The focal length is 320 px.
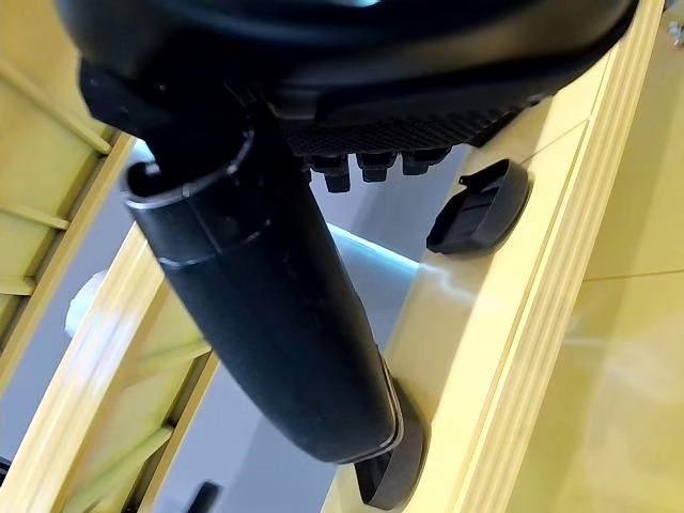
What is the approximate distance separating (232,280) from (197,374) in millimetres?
749

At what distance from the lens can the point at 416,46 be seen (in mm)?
45

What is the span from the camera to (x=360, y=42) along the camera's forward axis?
44 mm

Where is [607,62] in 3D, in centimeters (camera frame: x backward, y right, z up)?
(-40.8, 34.2, 25.8)

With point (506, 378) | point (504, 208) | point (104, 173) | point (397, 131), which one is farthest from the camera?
point (104, 173)

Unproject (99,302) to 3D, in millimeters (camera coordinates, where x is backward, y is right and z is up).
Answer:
(-327, -243, -39)

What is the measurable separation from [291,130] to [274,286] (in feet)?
0.098

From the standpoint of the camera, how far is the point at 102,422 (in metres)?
0.326

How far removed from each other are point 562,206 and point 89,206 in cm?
86.2

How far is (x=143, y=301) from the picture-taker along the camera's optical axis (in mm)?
330

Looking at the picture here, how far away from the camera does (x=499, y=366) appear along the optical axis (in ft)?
1.143

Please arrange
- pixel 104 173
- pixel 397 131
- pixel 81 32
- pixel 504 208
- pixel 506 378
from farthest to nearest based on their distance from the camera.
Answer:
pixel 104 173, pixel 504 208, pixel 506 378, pixel 397 131, pixel 81 32

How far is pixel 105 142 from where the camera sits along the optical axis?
0.684 metres

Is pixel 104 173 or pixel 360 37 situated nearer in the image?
pixel 360 37

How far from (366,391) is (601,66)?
54.9cm

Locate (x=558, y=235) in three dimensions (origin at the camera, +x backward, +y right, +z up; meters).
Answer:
(-0.366, 0.247, 0.033)

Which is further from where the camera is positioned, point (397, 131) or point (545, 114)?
point (545, 114)

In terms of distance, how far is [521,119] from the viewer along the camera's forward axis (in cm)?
57.5

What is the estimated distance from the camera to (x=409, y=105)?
2.09 inches

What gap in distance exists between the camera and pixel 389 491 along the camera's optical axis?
1.335 ft

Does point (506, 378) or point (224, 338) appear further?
point (506, 378)
